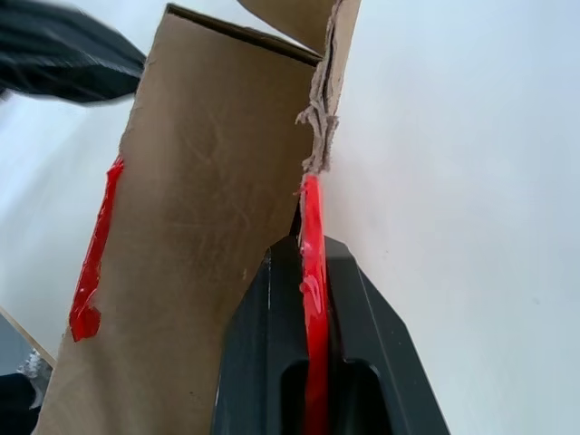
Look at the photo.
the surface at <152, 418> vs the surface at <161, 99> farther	the surface at <161, 99>
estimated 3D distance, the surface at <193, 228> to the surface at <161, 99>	4.7 cm
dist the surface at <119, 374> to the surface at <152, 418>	1.6 cm
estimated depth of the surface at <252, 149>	11.8 cm
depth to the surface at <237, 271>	11.1 cm
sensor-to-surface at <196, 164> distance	11.8 cm
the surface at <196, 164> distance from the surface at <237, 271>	3.8 cm
